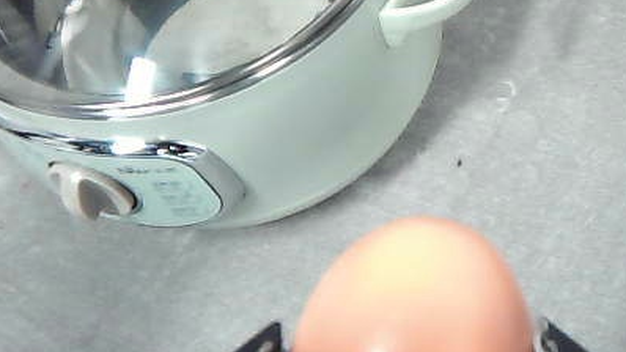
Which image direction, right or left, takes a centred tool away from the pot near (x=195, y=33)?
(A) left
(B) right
(B) right
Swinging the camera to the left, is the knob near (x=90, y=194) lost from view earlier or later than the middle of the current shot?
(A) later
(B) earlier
(A) later
